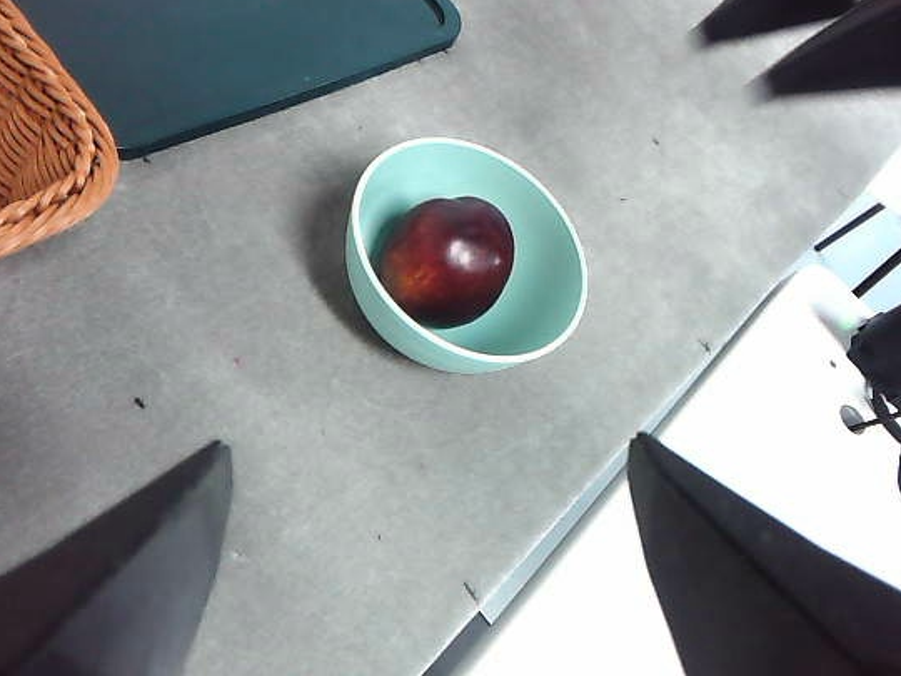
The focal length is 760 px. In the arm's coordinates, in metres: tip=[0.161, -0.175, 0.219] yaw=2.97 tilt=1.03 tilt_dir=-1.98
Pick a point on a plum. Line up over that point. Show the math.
Plum: pixel (447, 257)
Spot straight below the gripper: (235, 664)
Gap right in the picture ≈ 0.062 m
Gap up in the picture ≈ 0.160 m
Picture right, in the arm's axes = (cos(yaw), sin(yaw)) = (cos(2.97), sin(2.97)) = (-0.985, 0.171)
Picture up, in the arm's axes = (-sin(yaw), cos(yaw)) = (-0.171, -0.985)
Move = gap right × picture right + gap up × picture up = 0.062 × (-0.985, 0.171) + 0.160 × (-0.171, -0.985) = (-0.088, -0.147) m
Target = tip + move = (0.161, -0.175) + (-0.088, -0.147) = (0.073, -0.322) m
Length of the move = √((-0.088)² + (-0.147)²) = 0.171 m
Lined up to begin with (within 0.02 m)? 0.171 ≥ 0.02, so no
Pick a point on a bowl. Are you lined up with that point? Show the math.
Bowl: pixel (549, 251)
Spot straight below the gripper: (235, 664)
Gap right in the picture ≈ 0.122 m
Gap up in the picture ≈ 0.190 m
Picture right, in the arm's axes = (cos(yaw), sin(yaw)) = (cos(2.97), sin(2.97)) = (-0.985, 0.171)
Picture up, in the arm's axes = (-sin(yaw), cos(yaw)) = (-0.171, -0.985)
Move = gap right × picture right + gap up × picture up = 0.122 × (-0.985, 0.171) + 0.190 × (-0.171, -0.985) = (-0.153, -0.166) m
Target = tip + move = (0.161, -0.175) + (-0.153, -0.166) = (0.008, -0.341) m
Length of the move = √((-0.153)² + (-0.166)²) = 0.226 m
Lined up (within 0.02 m)? 0.226 ≥ 0.02, so no
